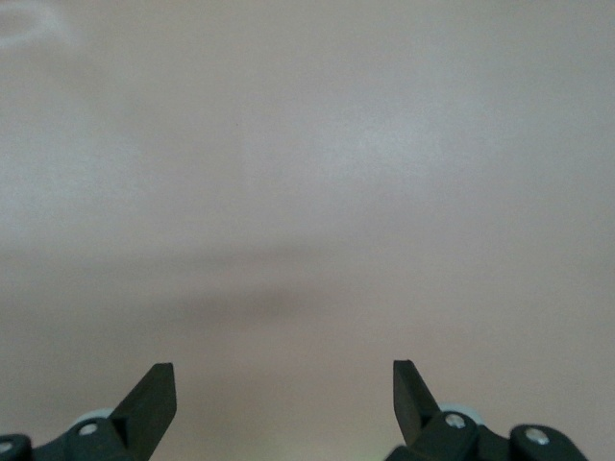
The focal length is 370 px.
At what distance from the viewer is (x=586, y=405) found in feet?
2.17

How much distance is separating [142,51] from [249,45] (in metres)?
0.18

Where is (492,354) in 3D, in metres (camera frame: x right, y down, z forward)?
(0.325, 0.219, 0.657)

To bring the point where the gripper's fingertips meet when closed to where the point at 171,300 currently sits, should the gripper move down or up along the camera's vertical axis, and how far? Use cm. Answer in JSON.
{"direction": "down", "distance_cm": 6.4}

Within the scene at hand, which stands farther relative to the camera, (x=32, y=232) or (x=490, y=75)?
(x=32, y=232)

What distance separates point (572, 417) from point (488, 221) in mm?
393

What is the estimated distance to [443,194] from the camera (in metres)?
0.62

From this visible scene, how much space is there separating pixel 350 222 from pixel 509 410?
17.75 inches

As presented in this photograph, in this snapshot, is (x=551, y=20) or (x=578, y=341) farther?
(x=578, y=341)

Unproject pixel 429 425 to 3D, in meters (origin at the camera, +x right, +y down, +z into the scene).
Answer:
(0.035, 0.058, 0.110)

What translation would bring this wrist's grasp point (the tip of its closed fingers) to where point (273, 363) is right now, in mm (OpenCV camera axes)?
(-56, 181, 514)

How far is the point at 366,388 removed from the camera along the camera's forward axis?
676 millimetres

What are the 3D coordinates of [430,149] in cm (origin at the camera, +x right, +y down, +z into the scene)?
(20.0, -13.8, 61.7)

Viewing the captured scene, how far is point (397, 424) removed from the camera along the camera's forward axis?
0.68 m

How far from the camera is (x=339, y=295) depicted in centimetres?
65.6

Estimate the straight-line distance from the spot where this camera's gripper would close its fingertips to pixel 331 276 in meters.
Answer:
0.49

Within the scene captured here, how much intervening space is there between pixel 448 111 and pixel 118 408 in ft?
2.04

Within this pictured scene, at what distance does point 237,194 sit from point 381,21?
0.37m

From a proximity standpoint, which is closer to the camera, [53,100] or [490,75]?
[490,75]

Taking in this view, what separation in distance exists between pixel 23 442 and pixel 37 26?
763 millimetres

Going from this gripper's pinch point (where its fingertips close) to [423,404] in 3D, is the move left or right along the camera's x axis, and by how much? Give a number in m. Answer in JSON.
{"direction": "right", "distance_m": 0.046}

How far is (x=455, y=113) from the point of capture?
607 millimetres

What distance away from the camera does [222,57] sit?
61.3 centimetres

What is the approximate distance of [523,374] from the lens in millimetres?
658

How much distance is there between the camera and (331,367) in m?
0.67
